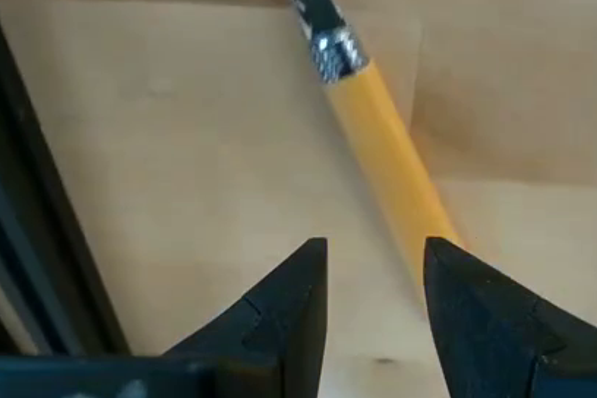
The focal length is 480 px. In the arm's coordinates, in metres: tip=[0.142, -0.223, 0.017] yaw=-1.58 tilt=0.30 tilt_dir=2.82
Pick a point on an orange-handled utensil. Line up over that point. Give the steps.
Orange-handled utensil: at (372, 130)
Going straight down, the gripper lands at: (384, 194)
Gap right in the image ≈ -0.004 m
Gap up in the image ≈ 0.019 m
Image right, in the arm's axes = (cos(yaw), sin(yaw)) = (cos(-1.58), sin(-1.58)) = (-0.009, -1.000)
Image up, in the arm's axes = (-sin(yaw), cos(yaw)) = (1.000, -0.009)
Move = gap right × image right + gap up × image up = -0.004 × (-0.009, -1.000) + 0.019 × (1.000, -0.009) = (0.019, 0.004) m
New position = tip + move = (0.142, -0.223) + (0.019, 0.004) = (0.161, -0.219) m
Distance to move = √(0.019² + 0.004²) = 0.019 m
Lined up already (within 0.02 m)? 0.019 < 0.02, so yes
